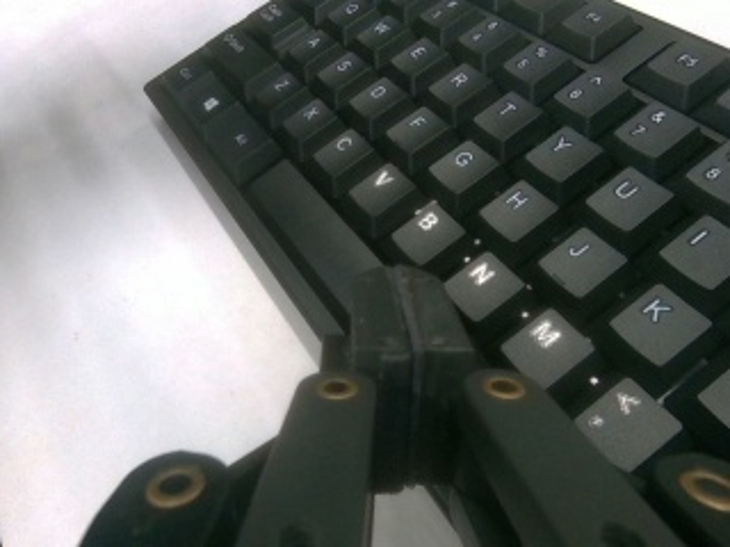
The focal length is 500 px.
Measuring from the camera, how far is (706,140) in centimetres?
12.0

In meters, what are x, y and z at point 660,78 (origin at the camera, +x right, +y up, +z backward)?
(0.075, 0.050, -0.128)

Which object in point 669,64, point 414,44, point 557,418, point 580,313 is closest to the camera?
point 557,418

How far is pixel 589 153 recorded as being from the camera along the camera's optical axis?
12.1 centimetres

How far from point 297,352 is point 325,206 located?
0.040 m

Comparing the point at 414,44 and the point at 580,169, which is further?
the point at 414,44

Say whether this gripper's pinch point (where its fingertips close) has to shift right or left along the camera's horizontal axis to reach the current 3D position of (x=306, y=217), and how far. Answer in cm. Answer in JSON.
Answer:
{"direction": "left", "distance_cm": 2.1}

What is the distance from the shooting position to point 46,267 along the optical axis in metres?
0.166

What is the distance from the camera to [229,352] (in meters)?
0.134

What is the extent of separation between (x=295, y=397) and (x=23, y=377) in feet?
0.401

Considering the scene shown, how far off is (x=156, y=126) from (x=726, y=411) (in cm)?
19.6

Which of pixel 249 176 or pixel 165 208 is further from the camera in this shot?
pixel 165 208

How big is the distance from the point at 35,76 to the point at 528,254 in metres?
0.243

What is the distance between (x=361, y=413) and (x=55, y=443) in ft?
0.369

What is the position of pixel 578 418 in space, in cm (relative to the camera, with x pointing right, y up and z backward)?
(3.9, -2.7, -9.2)

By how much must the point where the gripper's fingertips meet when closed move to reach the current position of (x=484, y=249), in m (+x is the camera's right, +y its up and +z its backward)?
(0.023, 0.014, -0.006)

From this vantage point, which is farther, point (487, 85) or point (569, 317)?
point (487, 85)

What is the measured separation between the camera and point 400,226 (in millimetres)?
127

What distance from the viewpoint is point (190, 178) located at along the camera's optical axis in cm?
17.3

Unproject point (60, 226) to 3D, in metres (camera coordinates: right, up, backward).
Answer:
(-0.110, 0.017, -0.175)

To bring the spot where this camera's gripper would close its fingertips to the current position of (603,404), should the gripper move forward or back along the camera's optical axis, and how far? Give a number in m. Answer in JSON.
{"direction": "back", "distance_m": 0.020}

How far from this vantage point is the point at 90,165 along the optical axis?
188 millimetres

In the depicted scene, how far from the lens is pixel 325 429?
0.061m

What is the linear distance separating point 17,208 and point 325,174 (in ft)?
0.430

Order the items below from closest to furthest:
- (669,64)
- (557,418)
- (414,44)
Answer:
1. (557,418)
2. (669,64)
3. (414,44)

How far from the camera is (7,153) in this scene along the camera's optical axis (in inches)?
8.00

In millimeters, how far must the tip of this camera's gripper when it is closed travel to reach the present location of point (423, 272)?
12
